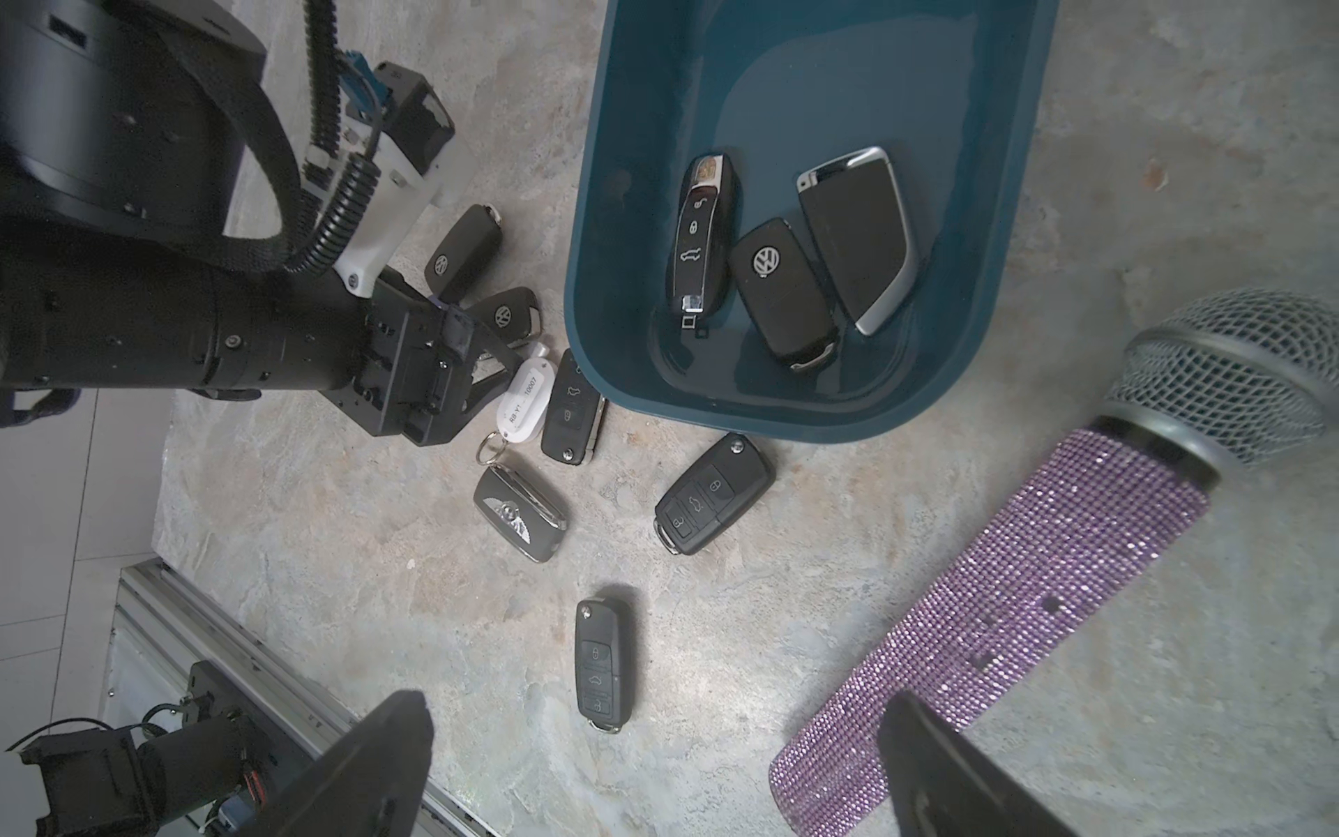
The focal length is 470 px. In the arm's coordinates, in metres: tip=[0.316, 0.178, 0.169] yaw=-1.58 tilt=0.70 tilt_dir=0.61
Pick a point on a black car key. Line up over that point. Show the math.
Black car key: pixel (732, 475)
Spot straight below the gripper: (789, 574)
Offset right in the image ≈ -0.024 m
Offset up in the image ≈ 0.046 m
Image right, in the arm's axes = (cos(yaw), sin(yaw)) = (cos(-1.58), sin(-1.58)) = (-0.009, -1.000)
Image up, in the arm's axes = (-sin(yaw), cos(yaw)) = (1.000, -0.009)
Move = offset right * image right + offset up * image up = -0.024 * (-0.009, -1.000) + 0.046 * (1.000, -0.009) = (0.046, 0.024) m
Target = tip + move = (0.316, 0.178) + (0.046, 0.024) = (0.362, 0.202) m
Length of the move = sqrt(0.046^2 + 0.024^2) = 0.052 m
Lined up before moving (within 0.02 m)? 0.052 >= 0.02, so no
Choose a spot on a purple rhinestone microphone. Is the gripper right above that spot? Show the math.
Purple rhinestone microphone: pixel (1015, 597)
Spot straight below the gripper: (789, 574)
Offset right in the image ≈ 0.084 m
Offset up in the image ≈ 0.006 m (measured in the arm's xy plane; from this camera angle, the point appears below the landing spot)
Image right, in the arm's axes = (cos(yaw), sin(yaw)) = (cos(-1.58), sin(-1.58)) = (-0.009, -1.000)
Image up, in the arm's axes = (-sin(yaw), cos(yaw)) = (1.000, -0.009)
Move = offset right * image right + offset up * image up = 0.084 * (-0.009, -1.000) + 0.006 * (1.000, -0.009) = (0.005, -0.084) m
Target = tip + move = (0.316, 0.178) + (0.005, -0.084) = (0.321, 0.094) m
Length of the move = sqrt(0.005^2 + (-0.084)^2) = 0.084 m
Lined up (within 0.02 m)? 0.084 >= 0.02, so no
